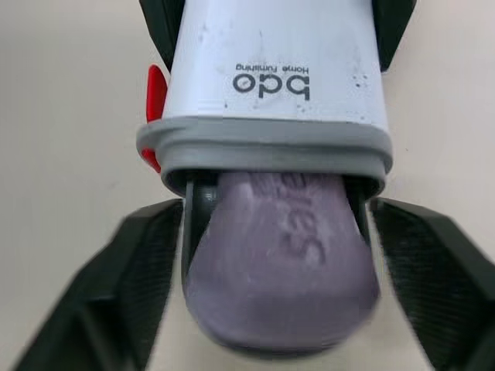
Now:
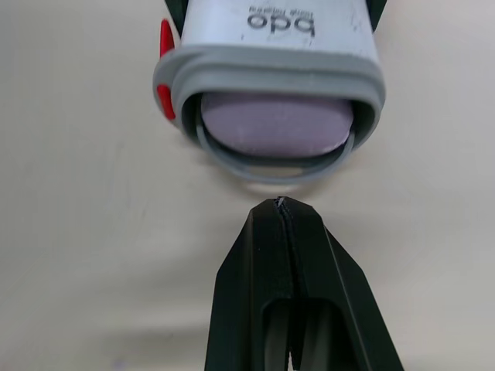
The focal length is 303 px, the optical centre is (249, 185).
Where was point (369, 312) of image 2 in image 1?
on the gripper
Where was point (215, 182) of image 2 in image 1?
hidden
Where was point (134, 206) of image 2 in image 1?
hidden
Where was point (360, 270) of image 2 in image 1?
on the gripper
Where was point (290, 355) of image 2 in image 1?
on the gripper
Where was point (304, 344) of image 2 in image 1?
on the gripper
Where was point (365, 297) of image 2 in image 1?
on the gripper
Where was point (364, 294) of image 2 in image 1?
on the gripper
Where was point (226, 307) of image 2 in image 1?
on the gripper
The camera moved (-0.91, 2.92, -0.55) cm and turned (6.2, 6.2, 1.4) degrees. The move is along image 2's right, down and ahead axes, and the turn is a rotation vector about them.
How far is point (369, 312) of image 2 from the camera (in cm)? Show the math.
In image 1: it moves with the camera, so can't triangulate
Estimated depth ≈ 5.8 cm
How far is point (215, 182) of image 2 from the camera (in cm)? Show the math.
In image 1: hidden, so can't triangulate
Estimated depth ≈ 12.4 cm
